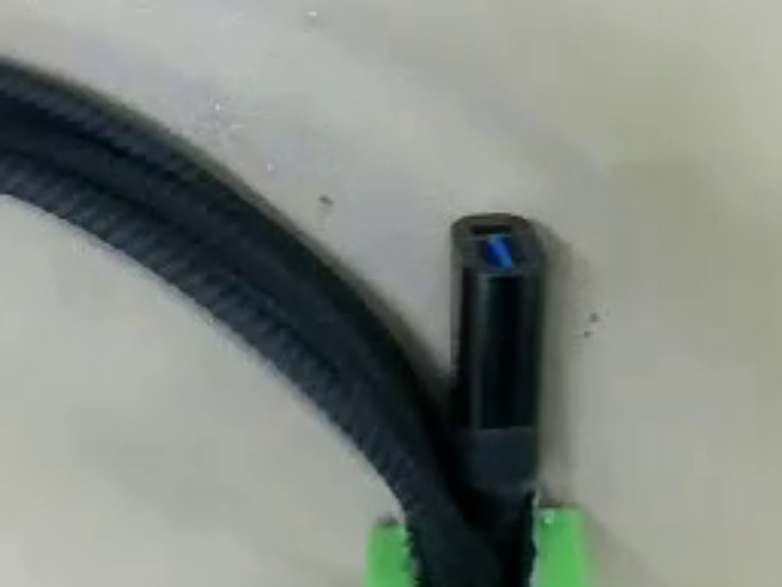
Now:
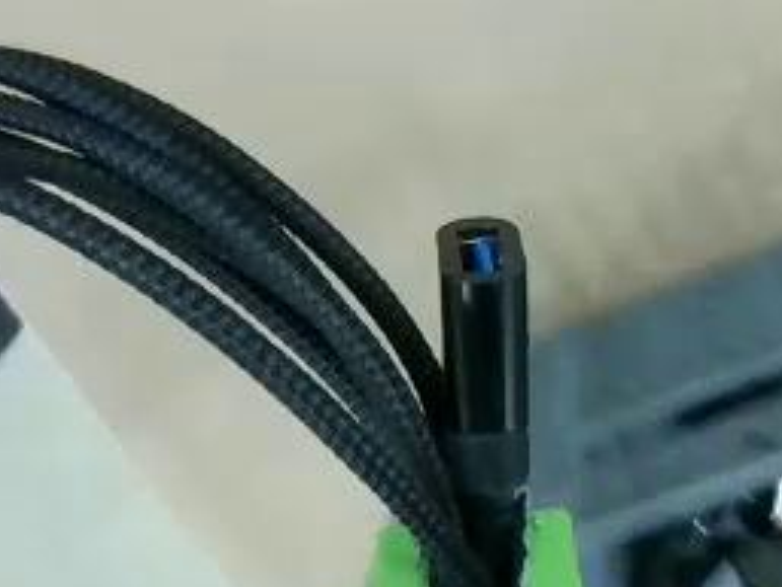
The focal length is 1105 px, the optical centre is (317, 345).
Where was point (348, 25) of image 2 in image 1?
out of view
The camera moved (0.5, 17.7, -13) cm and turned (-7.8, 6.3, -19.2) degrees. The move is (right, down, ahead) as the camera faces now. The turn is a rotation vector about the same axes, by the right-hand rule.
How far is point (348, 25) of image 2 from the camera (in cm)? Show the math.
In image 1: out of view, so can't triangulate
Depth by eye ≈ 32.5 cm
